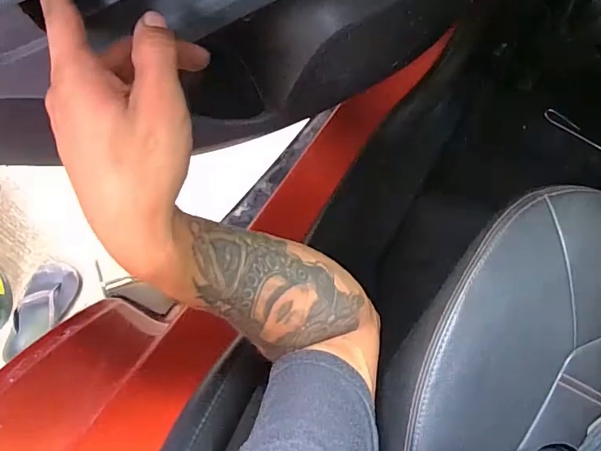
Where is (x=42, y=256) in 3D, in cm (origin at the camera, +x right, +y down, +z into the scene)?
(-55.4, 8.0, 94.1)

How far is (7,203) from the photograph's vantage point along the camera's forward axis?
93.4cm

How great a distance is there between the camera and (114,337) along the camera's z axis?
0.405 metres

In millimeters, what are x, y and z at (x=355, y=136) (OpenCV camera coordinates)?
(74, -121, 657)

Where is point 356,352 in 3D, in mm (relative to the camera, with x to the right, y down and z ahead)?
(40, 95, 356)

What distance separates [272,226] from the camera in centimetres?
61.4

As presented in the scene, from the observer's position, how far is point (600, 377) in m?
0.385

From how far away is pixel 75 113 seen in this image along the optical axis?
19.3 cm

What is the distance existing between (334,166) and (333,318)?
338mm

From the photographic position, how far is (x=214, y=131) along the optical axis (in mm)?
487

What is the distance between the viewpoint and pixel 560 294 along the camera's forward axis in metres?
0.383

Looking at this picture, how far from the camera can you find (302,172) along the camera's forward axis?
0.652 meters

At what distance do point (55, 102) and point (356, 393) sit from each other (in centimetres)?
24.6

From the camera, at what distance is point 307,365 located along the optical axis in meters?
0.320
